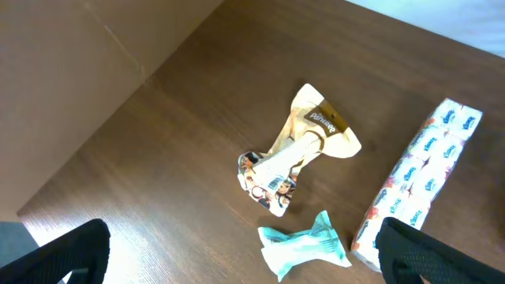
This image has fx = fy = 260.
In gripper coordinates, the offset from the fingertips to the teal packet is 8.7 cm right, 21.7 cm down and 19.2 cm forward.
